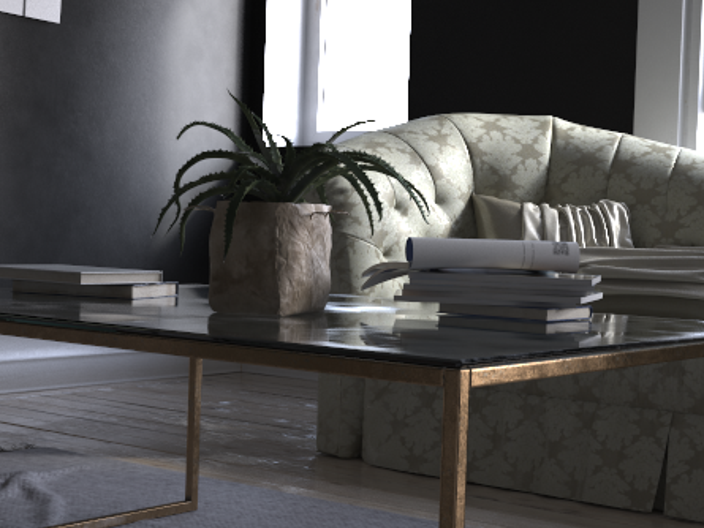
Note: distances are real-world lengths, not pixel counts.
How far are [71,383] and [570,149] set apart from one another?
232cm

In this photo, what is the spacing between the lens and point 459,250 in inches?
97.4

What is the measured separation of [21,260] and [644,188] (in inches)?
98.1

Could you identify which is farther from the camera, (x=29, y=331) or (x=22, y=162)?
(x=22, y=162)

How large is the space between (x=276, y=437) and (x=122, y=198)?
1.78m

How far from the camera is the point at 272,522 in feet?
11.0

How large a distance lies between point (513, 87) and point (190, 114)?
59.3 inches

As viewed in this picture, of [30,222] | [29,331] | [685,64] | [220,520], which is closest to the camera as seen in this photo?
[29,331]

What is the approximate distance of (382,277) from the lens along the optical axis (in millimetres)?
2669

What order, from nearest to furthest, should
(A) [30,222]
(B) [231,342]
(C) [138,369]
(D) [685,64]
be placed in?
(B) [231,342] → (D) [685,64] → (A) [30,222] → (C) [138,369]

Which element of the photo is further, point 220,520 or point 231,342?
point 220,520

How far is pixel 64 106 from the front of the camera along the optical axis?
19.0ft

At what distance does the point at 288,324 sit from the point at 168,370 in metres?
4.20

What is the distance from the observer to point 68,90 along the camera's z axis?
19.0 ft

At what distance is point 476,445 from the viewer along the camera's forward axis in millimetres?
4003

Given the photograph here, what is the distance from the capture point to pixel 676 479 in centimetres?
364

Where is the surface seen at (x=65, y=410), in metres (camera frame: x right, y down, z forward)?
(-1.06, 0.54, 5.16)

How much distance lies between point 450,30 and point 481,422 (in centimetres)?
250

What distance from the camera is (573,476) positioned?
12.6ft

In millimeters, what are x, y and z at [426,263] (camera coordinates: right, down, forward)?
(129, -1, 2460)

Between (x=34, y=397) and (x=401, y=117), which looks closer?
(x=34, y=397)

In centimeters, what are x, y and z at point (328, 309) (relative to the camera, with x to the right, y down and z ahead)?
(-5, 8, 263)

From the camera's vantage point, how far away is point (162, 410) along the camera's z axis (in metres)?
5.27
